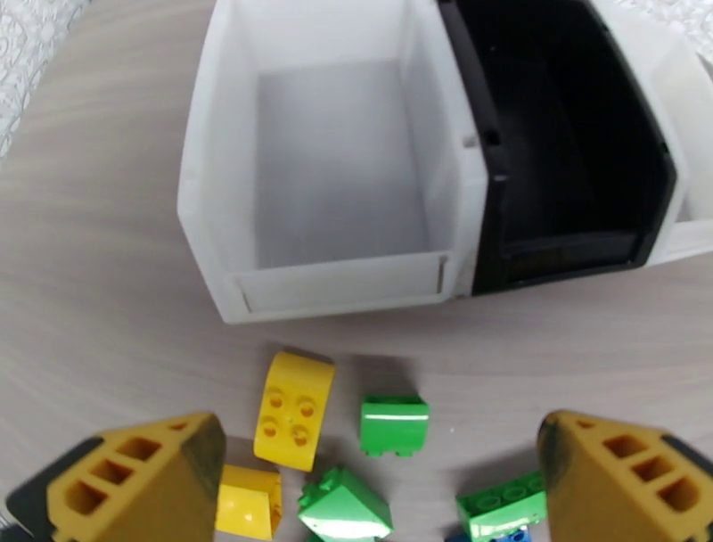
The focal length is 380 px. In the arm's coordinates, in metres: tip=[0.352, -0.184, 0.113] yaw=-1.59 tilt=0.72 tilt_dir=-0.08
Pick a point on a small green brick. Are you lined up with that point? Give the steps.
Small green brick: at (394, 425)
Spot straight below the gripper: (368, 403)
Error right in the image ≈ 0.012 m
Error up in the image ≈ -0.012 m
Image right, in the arm's axes = (cos(yaw), sin(yaw)) = (cos(-1.59), sin(-1.59)) = (-0.019, -1.000)
Image up, in the arm's axes = (-sin(yaw), cos(yaw)) = (1.000, -0.019)
Move = error right · image right + error up · image up = 0.012 · (-0.019, -1.000) + (-0.012) · (1.000, -0.019) = (-0.012, -0.012) m
New position = tip + move = (0.352, -0.184) + (-0.012, -0.012) = (0.340, -0.196) m
Distance to move = √((-0.012)² + (-0.012)²) = 0.017 m
Lined up (within 0.02 m)? 0.017 < 0.02, so yes
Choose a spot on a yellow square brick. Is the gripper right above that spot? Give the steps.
Yellow square brick: at (294, 421)
Spot straight below the gripper: (368, 403)
Error right in the image ≈ -0.036 m
Error up in the image ≈ -0.012 m
Image right, in the arm's axes = (cos(yaw), sin(yaw)) = (cos(-1.59), sin(-1.59)) = (-0.019, -1.000)
Image up, in the arm's axes = (-sin(yaw), cos(yaw)) = (1.000, -0.019)
Move = error right · image right + error up · image up = -0.036 · (-0.019, -1.000) + (-0.012) · (1.000, -0.019) = (-0.011, 0.036) m
New position = tip + move = (0.352, -0.184) + (-0.011, 0.036) = (0.341, -0.148) m
Distance to move = √((-0.011)² + 0.036²) = 0.038 m
Lined up (within 0.02 m)? 0.038 ≥ 0.02, so no
